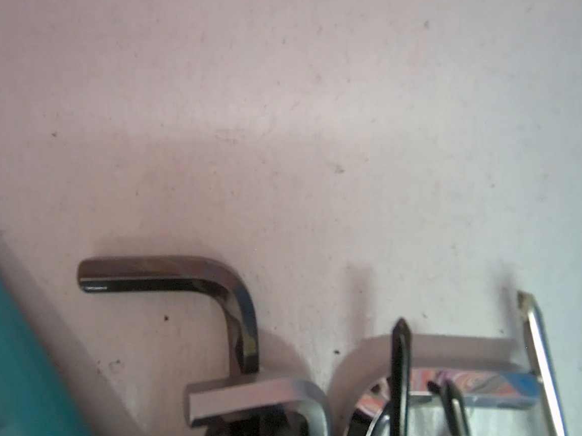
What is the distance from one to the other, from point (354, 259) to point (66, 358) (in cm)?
8.4

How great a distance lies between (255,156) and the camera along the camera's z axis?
0.294ft

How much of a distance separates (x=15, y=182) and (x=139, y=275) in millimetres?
40

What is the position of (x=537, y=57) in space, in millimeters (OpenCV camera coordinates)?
(62, -38, 99)

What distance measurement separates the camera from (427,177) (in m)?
0.097

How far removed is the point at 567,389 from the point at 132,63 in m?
0.148

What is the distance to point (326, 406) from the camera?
9.3 cm

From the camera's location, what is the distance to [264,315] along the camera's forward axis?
0.093 meters

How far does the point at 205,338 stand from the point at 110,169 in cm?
5.0

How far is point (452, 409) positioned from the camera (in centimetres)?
9.0

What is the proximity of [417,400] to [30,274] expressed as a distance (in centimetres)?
10.8

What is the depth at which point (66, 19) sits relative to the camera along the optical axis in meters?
0.080

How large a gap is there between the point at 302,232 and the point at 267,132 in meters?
0.026

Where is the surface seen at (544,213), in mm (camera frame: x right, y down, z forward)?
(67, -1, 102)

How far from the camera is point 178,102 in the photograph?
0.086 meters

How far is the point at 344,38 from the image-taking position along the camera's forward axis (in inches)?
3.58

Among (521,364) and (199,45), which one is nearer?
(199,45)

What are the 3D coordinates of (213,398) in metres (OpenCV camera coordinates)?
(-0.018, 0.039, 0.074)

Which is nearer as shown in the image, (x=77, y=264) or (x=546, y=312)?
(x=77, y=264)

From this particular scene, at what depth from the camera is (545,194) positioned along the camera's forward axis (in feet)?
0.335
